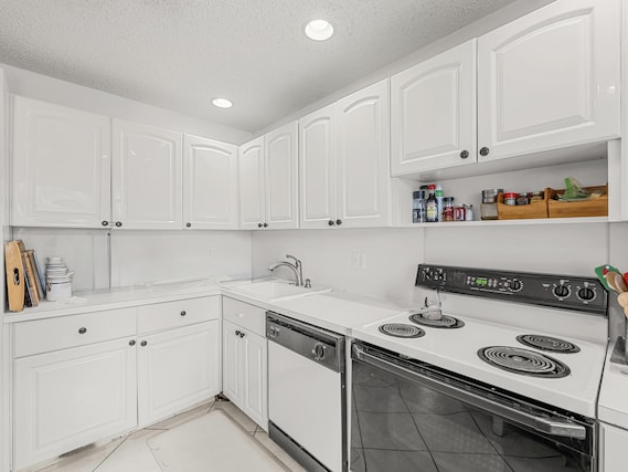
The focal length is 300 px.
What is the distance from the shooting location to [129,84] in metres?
2.24

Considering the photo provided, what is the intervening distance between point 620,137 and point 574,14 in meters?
0.46

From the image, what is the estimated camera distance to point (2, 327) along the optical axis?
1.57 metres

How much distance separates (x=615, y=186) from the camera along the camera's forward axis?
98 centimetres

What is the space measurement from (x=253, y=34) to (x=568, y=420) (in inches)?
82.0

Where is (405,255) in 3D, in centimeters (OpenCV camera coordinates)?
(58, 12, 190)

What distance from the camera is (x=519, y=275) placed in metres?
1.38

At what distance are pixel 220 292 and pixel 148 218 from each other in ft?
2.49

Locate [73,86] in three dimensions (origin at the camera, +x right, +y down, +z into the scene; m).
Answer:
(-1.73, -1.08, 2.24)

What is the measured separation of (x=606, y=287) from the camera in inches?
44.5

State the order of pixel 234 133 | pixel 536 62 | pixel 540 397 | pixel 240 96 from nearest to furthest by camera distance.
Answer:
pixel 540 397, pixel 536 62, pixel 240 96, pixel 234 133

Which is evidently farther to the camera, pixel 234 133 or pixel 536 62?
pixel 234 133

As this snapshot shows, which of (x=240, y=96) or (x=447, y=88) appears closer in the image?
(x=447, y=88)

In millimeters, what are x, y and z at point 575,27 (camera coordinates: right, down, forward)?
(909, -724, 1032)

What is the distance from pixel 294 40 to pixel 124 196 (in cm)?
154

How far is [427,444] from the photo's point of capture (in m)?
1.11

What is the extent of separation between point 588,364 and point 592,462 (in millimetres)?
347

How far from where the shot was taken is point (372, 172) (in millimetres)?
1703

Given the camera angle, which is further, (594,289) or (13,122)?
(13,122)

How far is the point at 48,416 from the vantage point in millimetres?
1715

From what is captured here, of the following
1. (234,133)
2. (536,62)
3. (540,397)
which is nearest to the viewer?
(540,397)

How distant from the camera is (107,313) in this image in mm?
1885

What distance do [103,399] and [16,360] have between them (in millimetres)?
503
